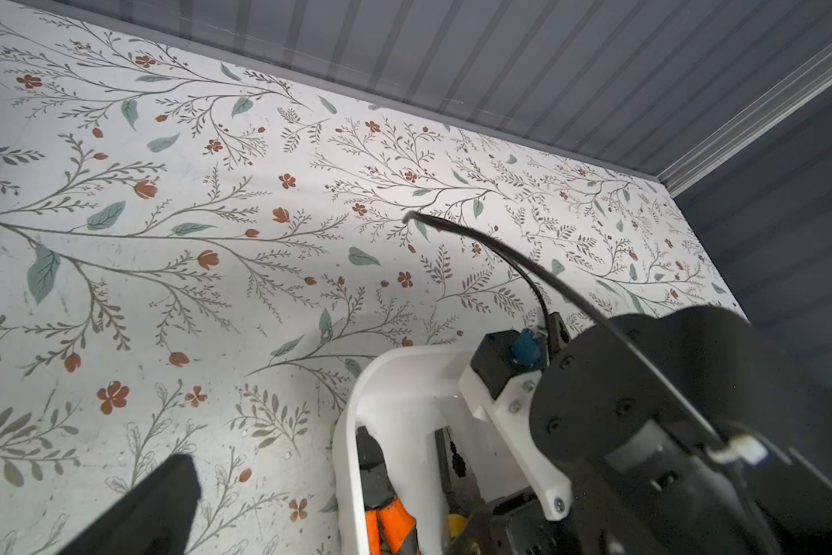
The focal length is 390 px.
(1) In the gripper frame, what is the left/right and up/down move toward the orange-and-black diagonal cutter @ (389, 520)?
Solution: 0.004 meters to the right, 0.146 meters down
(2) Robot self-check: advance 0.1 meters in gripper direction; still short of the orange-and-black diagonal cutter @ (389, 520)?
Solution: no
